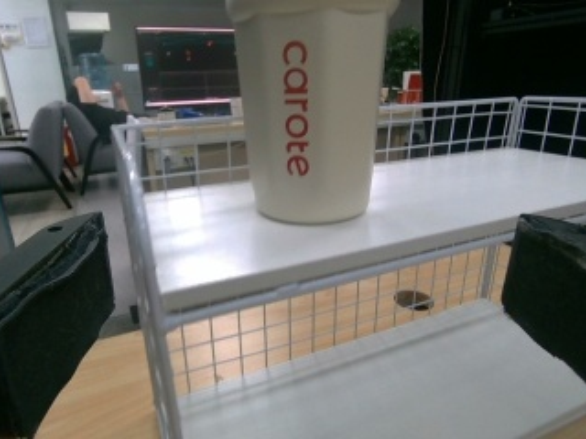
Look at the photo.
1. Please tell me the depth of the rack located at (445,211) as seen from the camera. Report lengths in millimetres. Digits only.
245
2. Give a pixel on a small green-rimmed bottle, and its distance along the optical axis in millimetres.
Small green-rimmed bottle not found.
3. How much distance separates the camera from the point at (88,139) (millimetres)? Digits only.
3241
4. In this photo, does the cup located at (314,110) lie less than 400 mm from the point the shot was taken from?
Yep.
